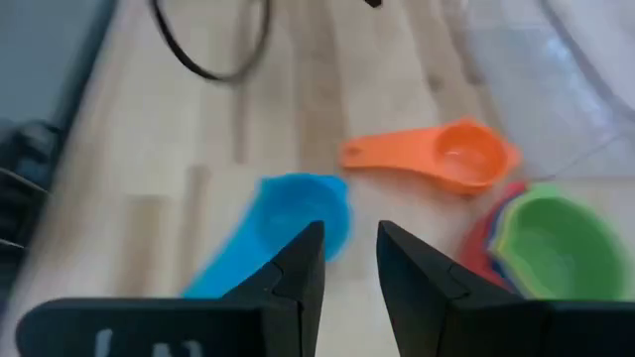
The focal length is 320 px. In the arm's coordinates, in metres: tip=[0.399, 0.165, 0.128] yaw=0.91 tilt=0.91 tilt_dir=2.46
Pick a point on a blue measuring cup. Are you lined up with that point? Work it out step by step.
Blue measuring cup: pixel (301, 198)
Going straight down, the gripper lands at: (331, 310)
Error right in the image ≈ -0.023 m
Error up in the image ≈ 0.061 m
Image right, in the arm's axes = (cos(yaw), sin(yaw)) = (cos(0.91), sin(0.91)) = (0.614, 0.790)
Image up, in the arm's axes = (-sin(yaw), cos(yaw)) = (-0.790, 0.614)
Move = error right × image right + error up × image up = -0.023 × (0.614, 0.790) + 0.061 × (-0.790, 0.614) = (-0.062, 0.019) m
Goal = tip + move = (0.399, 0.165) + (-0.062, 0.019) = (0.337, 0.184) m
Distance to move = √((-0.062)² + 0.019²) = 0.065 m
Lined up (within 0.02 m)? 0.065 ≥ 0.02, so no
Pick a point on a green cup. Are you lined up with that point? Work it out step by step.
Green cup: pixel (557, 251)
Going straight down, the gripper lands at: (331, 310)
Error right in the image ≈ 0.144 m
Error up in the image ≈ 0.030 m
Image right, in the arm's axes = (cos(yaw), sin(yaw)) = (cos(0.91), sin(0.91)) = (0.614, 0.790)
Image up, in the arm's axes = (-sin(yaw), cos(yaw)) = (-0.790, 0.614)
Move = error right × image right + error up × image up = 0.144 × (0.614, 0.790) + 0.030 × (-0.790, 0.614) = (0.065, 0.132) m
Goal = tip + move = (0.399, 0.165) + (0.065, 0.132) = (0.464, 0.297) m
Distance to move = √(0.065² + 0.132²) = 0.147 m
Lined up (within 0.02 m)? 0.147 ≥ 0.02, so no
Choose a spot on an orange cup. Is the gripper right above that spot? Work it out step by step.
Orange cup: pixel (457, 152)
Going straight down, the gripper lands at: (331, 310)
Error right in the image ≈ 0.111 m
Error up in the image ≈ 0.129 m
Image right, in the arm's axes = (cos(yaw), sin(yaw)) = (cos(0.91), sin(0.91)) = (0.614, 0.790)
Image up, in the arm's axes = (-sin(yaw), cos(yaw)) = (-0.790, 0.614)
Move = error right × image right + error up × image up = 0.111 × (0.614, 0.790) + 0.129 × (-0.790, 0.614) = (-0.034, 0.167) m
Goal = tip + move = (0.399, 0.165) + (-0.034, 0.167) = (0.365, 0.332) m
Distance to move = √((-0.034)² + 0.167²) = 0.170 m
Lined up (within 0.02 m)? 0.170 ≥ 0.02, so no
